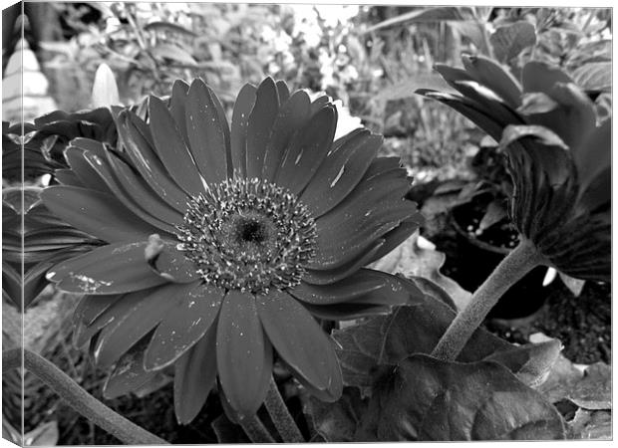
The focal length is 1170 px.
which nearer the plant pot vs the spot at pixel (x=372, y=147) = spot at pixel (x=372, y=147)
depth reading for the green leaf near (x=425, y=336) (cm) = 33.6
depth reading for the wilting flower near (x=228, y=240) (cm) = 31.4
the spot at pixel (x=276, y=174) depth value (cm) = 32.3
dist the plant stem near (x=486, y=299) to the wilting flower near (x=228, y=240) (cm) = 7.1
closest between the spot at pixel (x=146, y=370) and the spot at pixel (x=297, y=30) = spot at pixel (x=146, y=370)
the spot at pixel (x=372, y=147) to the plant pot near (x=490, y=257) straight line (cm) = 12.4
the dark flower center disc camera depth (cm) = 31.6
